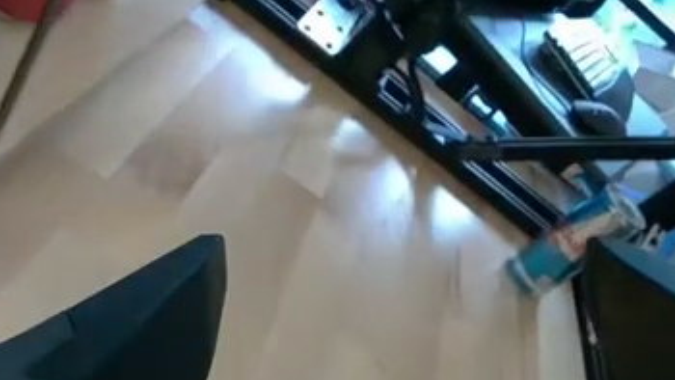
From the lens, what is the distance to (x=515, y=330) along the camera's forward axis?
598 mm

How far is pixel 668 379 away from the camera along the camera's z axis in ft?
0.274

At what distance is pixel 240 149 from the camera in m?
0.508

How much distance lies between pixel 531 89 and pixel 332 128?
15.57 inches

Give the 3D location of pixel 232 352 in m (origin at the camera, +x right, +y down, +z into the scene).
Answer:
(-0.064, 0.098, 0.387)

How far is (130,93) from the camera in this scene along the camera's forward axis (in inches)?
18.35

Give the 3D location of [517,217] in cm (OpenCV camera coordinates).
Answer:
(21.1, 3.1, 73.2)

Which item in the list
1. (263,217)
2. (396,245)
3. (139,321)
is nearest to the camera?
(139,321)

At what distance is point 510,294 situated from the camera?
2.067ft

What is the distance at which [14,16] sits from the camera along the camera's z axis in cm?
37.1

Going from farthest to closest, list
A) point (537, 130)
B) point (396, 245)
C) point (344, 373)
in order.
point (537, 130) > point (396, 245) > point (344, 373)

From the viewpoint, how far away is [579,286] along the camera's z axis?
738 millimetres

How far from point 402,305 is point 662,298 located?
0.438 meters

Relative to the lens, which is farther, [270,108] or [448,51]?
[448,51]

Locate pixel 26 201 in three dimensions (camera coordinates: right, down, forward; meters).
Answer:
(-0.179, 0.006, 0.360)

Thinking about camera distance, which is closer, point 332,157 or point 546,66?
point 332,157

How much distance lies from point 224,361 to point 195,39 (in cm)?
30.7

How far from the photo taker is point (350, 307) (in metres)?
0.476

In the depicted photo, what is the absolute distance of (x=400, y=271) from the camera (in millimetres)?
542

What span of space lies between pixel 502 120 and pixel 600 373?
0.380m

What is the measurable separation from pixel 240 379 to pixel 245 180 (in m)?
0.163

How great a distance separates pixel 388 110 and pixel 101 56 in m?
0.355

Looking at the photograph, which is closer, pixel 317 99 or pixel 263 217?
pixel 263 217
